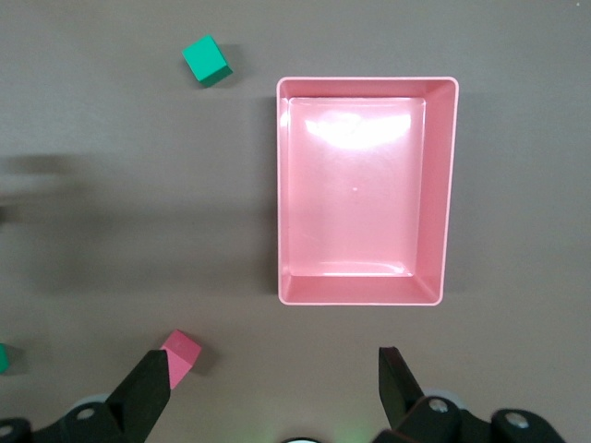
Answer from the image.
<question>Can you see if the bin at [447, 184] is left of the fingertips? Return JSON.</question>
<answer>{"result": false}</answer>
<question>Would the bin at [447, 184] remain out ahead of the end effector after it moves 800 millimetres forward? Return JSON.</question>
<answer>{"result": false}</answer>
